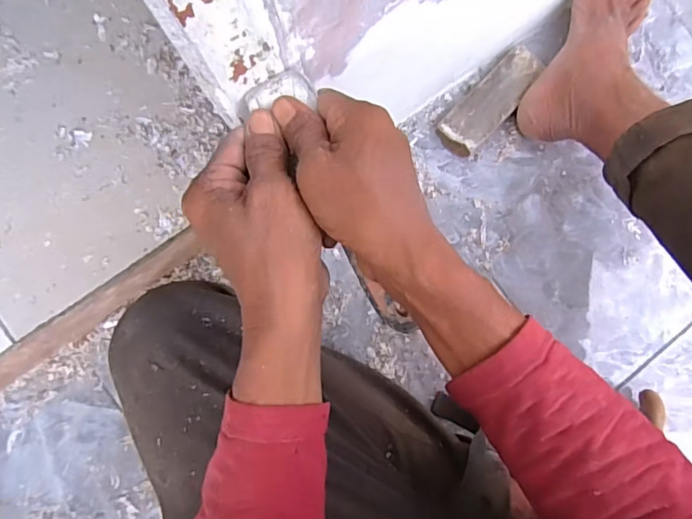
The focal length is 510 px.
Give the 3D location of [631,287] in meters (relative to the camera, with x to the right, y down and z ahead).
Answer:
(0.338, 0.033, 0.560)

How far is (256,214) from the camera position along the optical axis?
0.29 metres

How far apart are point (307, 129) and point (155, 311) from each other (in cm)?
21.6

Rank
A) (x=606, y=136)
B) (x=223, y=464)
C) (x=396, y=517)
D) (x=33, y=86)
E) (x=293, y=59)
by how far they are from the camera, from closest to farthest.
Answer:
1. (x=223, y=464)
2. (x=293, y=59)
3. (x=396, y=517)
4. (x=606, y=136)
5. (x=33, y=86)

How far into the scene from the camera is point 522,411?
0.879ft

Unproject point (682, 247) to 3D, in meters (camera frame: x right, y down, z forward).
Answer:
(0.271, -0.010, 0.377)

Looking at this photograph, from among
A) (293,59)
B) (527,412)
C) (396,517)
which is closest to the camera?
(527,412)

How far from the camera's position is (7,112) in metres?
0.52

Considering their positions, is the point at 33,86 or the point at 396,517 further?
the point at 33,86

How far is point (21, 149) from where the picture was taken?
1.687ft

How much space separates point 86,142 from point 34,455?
0.32 m

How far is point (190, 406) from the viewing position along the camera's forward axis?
16.49 inches

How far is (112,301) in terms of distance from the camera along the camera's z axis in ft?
1.78

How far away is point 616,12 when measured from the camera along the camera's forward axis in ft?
1.54

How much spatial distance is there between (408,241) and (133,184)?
333 mm

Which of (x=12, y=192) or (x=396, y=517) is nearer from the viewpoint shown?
(x=396, y=517)

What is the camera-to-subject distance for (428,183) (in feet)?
1.91

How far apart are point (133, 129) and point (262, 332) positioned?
31.8 centimetres

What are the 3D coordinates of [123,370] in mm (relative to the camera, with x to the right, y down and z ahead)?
(-177, 90, 437)

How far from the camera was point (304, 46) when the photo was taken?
32.6 cm

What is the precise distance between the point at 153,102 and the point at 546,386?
0.45 m

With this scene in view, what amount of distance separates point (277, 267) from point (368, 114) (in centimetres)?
10.4

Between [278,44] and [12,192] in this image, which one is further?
[12,192]
